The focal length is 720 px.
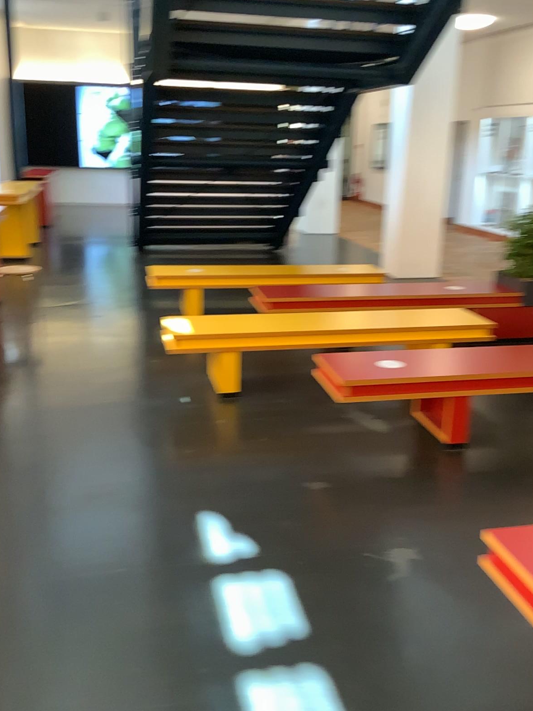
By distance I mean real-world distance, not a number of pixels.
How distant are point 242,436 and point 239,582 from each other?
139cm

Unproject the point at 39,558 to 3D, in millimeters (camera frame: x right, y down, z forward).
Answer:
(-894, 799, 2885)

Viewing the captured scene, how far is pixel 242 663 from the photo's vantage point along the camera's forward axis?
2342 millimetres

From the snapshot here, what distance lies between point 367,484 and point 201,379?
173 centimetres

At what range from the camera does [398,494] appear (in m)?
3.48

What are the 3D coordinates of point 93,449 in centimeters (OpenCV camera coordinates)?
(-92, 50, 387)

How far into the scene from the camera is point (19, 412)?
14.2 ft

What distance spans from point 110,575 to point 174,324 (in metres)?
2.26

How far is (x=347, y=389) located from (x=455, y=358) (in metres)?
0.75

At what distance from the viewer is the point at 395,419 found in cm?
441

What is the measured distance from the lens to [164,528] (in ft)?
10.3

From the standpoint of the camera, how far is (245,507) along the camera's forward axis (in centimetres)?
333

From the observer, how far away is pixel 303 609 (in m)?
2.61

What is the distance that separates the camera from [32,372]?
4994 millimetres

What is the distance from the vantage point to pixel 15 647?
2.40m

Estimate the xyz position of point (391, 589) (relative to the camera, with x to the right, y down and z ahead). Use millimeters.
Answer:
(473, 882, 2737)
